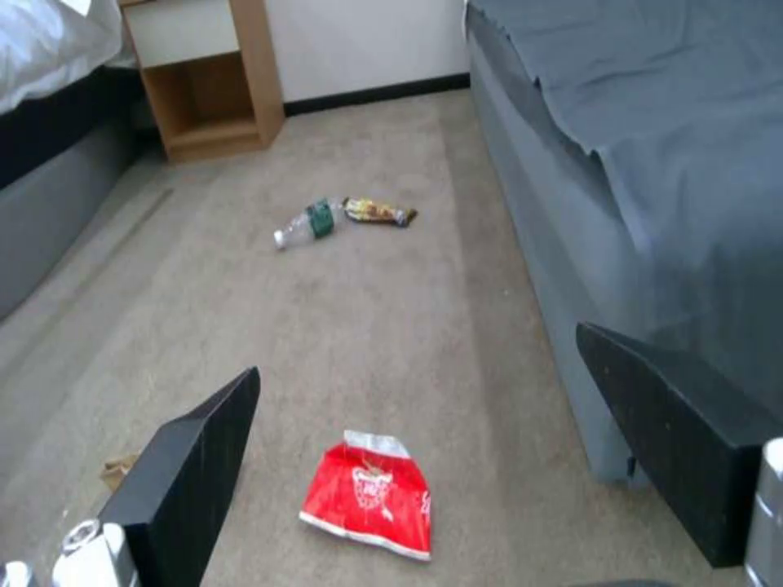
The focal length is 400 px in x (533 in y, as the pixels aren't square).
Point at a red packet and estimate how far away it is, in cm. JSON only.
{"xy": [366, 496], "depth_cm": 49.0}
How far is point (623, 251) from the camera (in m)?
0.339
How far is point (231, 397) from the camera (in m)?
0.109
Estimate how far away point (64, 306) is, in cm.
95.5
